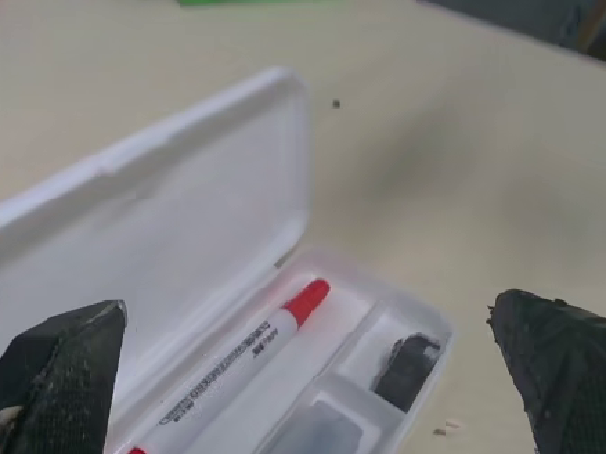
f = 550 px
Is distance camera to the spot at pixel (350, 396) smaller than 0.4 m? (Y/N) Y
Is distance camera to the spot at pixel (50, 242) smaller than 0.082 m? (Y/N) N
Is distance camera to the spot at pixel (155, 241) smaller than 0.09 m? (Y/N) N
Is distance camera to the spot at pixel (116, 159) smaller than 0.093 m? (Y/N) N
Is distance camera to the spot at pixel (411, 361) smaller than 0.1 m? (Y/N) N
